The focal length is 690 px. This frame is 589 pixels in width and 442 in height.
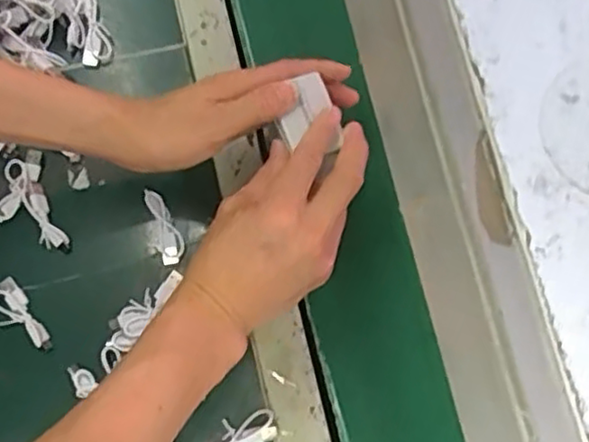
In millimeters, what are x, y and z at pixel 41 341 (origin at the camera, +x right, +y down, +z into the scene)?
(-196, 93, 536)

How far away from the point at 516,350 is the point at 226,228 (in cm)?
33.4

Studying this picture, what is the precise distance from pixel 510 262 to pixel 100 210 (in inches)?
19.38

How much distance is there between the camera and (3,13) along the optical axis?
0.564 m

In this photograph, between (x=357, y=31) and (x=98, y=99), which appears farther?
(x=98, y=99)

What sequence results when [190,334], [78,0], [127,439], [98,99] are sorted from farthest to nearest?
1. [78,0]
2. [98,99]
3. [190,334]
4. [127,439]

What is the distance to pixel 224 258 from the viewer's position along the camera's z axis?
0.435 metres

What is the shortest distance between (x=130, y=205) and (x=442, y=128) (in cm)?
46.8

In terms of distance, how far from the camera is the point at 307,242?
1.425 feet

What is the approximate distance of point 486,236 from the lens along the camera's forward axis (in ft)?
0.391

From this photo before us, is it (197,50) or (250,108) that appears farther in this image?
(197,50)

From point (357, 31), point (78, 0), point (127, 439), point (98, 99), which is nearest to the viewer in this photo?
point (357, 31)

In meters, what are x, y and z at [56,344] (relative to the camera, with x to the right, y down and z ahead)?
(-0.184, 0.095, 0.536)

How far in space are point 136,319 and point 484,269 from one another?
0.448 meters

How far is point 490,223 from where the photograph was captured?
0.117 metres

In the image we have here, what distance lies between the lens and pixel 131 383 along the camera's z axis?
0.384 meters

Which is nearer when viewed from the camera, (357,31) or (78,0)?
(357,31)

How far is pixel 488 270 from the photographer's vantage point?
12.1cm

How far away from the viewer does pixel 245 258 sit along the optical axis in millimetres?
434

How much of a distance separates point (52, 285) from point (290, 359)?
0.197 metres

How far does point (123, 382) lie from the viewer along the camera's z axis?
0.384 m

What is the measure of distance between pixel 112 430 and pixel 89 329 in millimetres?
185

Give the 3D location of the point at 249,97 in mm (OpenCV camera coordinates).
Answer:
(-31, -84, 472)
